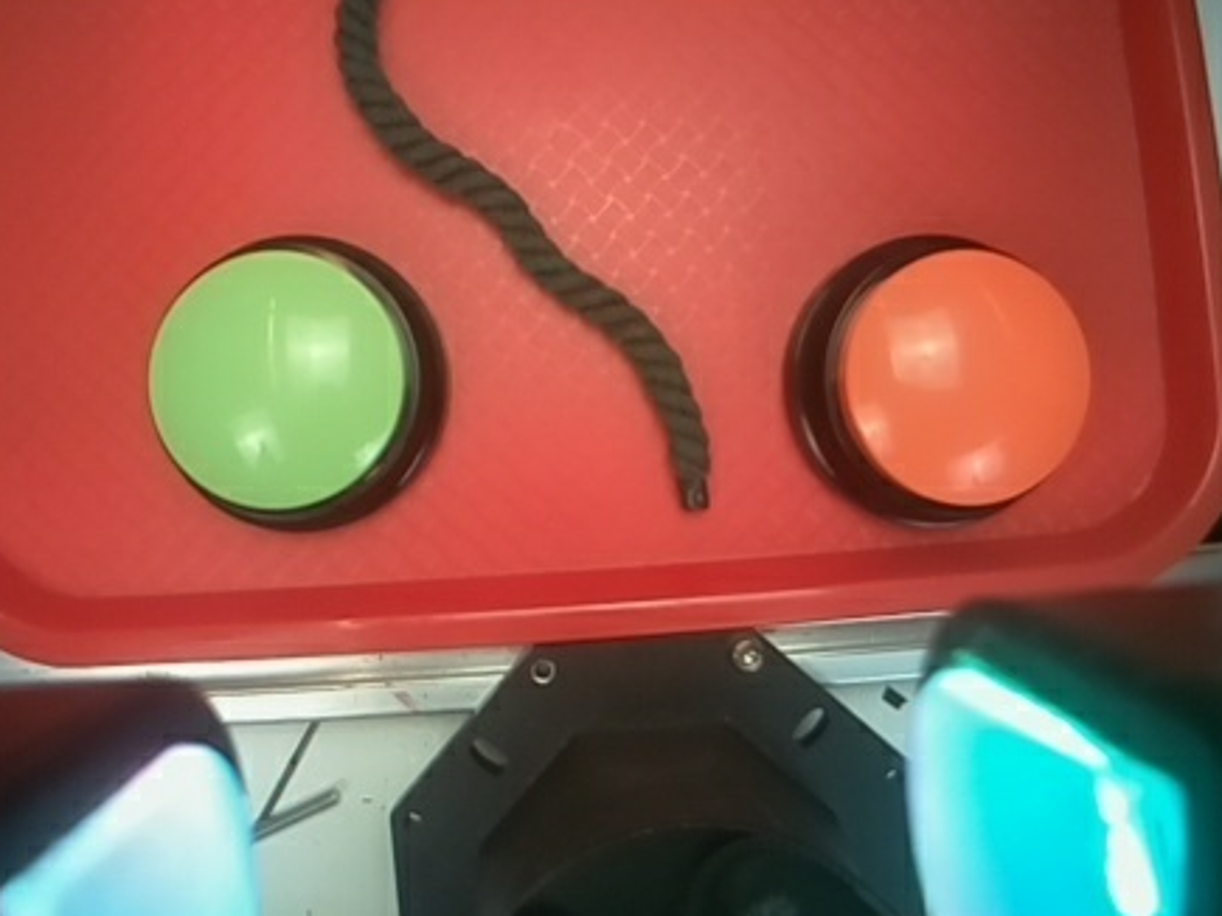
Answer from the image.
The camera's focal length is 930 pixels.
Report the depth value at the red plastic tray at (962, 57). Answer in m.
0.292 m from the camera.
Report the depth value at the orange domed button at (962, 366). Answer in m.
0.247 m from the camera.
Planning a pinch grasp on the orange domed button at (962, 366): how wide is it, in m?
About 0.071 m, judging by the image.
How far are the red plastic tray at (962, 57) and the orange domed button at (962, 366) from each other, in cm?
Roughly 11.3 cm in a straight line.
